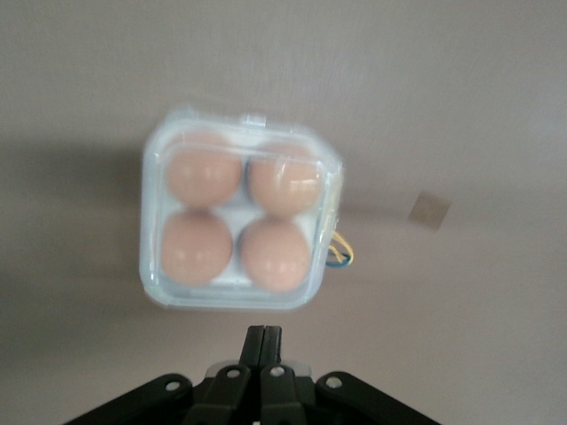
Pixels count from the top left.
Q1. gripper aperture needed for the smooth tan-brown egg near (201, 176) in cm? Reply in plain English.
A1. Roughly 3.8 cm.

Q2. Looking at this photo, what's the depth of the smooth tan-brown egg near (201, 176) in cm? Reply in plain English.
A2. Approximately 17.9 cm.

